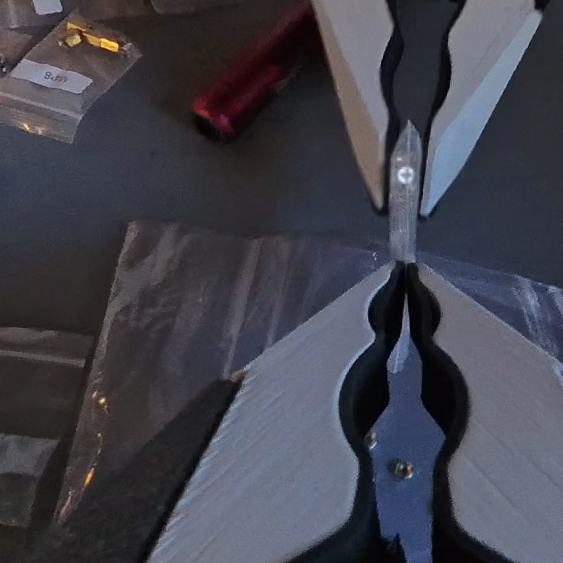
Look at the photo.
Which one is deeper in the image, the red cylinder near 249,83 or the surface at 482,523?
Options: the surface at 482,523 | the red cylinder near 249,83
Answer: the red cylinder near 249,83
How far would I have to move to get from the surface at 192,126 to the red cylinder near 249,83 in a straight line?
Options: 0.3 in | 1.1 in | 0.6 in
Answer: 1.1 in
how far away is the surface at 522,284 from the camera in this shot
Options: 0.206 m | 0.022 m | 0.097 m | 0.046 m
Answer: 0.206 m
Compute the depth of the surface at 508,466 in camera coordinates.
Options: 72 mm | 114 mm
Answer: 72 mm
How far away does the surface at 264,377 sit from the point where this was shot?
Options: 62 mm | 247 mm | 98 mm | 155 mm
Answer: 98 mm
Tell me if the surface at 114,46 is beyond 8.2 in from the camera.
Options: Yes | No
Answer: Yes
